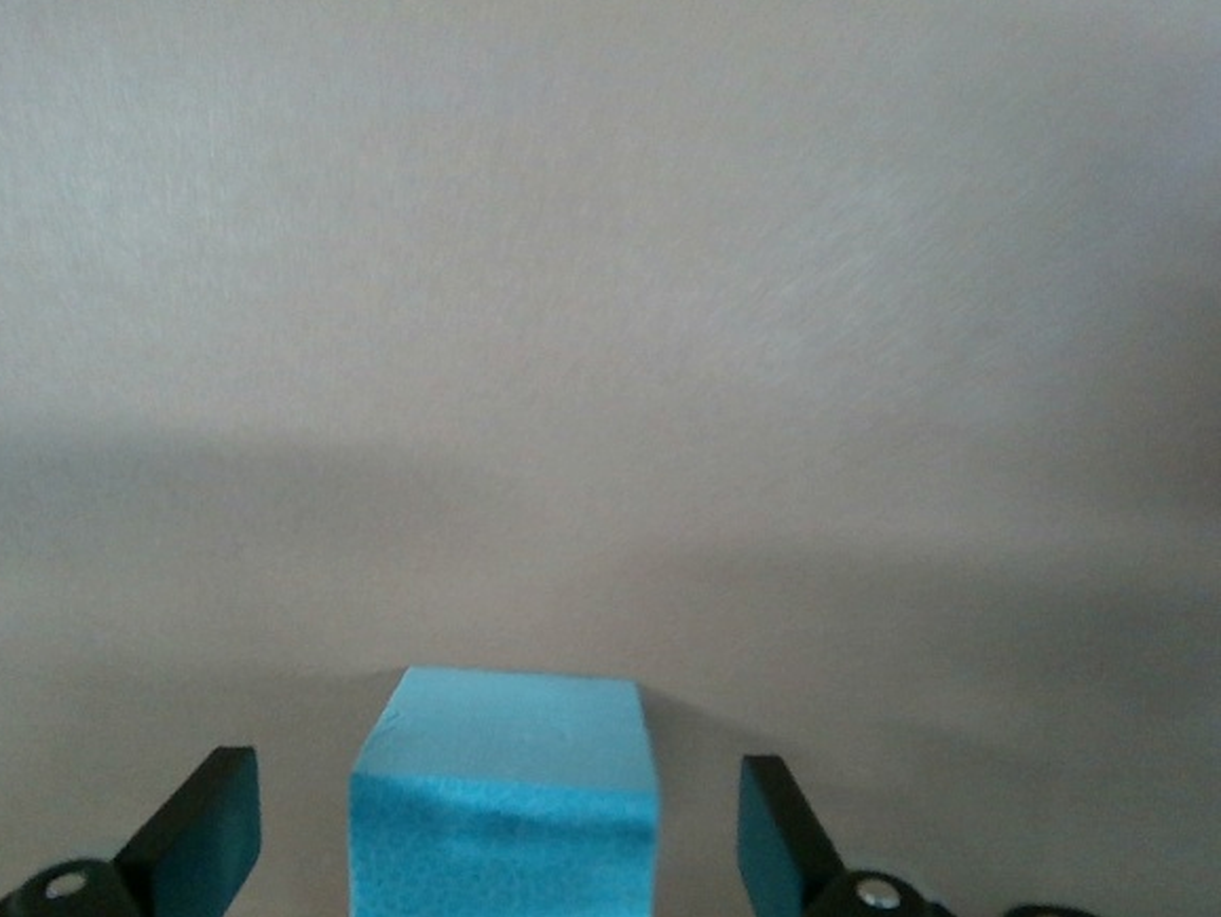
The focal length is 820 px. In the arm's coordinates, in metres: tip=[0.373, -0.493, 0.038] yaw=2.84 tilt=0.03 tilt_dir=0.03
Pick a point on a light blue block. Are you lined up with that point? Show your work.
Light blue block: at (499, 789)
Where the gripper would land: (500, 796)
Error right in the picture ≈ 0.002 m
Error up in the picture ≈ 0.008 m
Picture right, in the arm's axes = (cos(yaw), sin(yaw)) = (cos(2.84), sin(2.84)) = (-0.955, 0.297)
Picture up, in the arm's axes = (-sin(yaw), cos(yaw)) = (-0.297, -0.955)
Move = error right × picture right + error up × picture up = 0.002 × (-0.955, 0.297) + 0.008 × (-0.297, -0.955) = (-0.004, -0.007) m
Target = tip + move = (0.373, -0.493) + (-0.004, -0.007) = (0.369, -0.500) m
Length of the move = √((-0.004)² + (-0.007)²) = 0.008 m
Lined up (within 0.02 m)? 0.008 < 0.02, so yes
